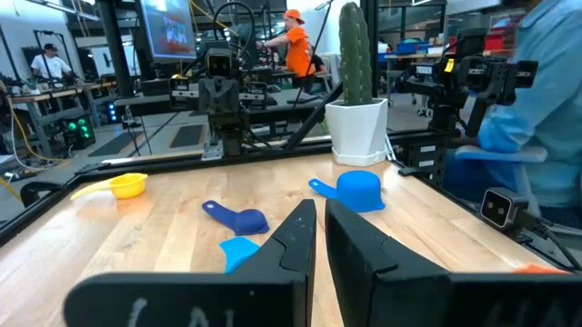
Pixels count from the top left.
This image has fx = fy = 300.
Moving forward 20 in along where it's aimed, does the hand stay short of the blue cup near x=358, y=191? no
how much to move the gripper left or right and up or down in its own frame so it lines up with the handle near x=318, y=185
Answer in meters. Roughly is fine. 0.04 m to the right, 0.17 m down
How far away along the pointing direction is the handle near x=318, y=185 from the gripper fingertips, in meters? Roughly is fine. around 0.41 m
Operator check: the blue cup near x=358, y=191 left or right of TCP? right
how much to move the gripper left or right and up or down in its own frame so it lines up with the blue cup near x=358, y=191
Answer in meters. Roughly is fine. 0.09 m to the right, 0.14 m down
